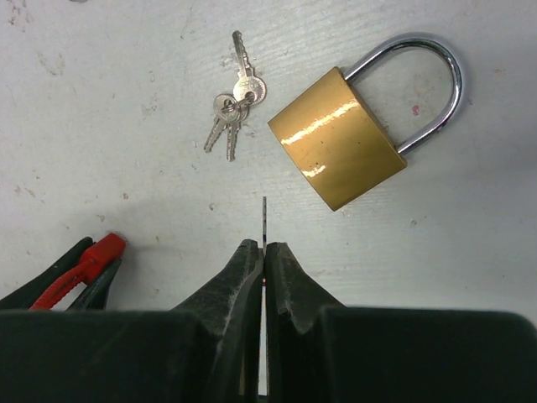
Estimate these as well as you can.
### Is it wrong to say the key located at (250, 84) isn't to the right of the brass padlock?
No.

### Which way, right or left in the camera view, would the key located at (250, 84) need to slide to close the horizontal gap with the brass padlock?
Right.

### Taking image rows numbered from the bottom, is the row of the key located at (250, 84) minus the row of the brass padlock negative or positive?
Positive.

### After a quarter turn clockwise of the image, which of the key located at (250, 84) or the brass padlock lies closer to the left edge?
The brass padlock.

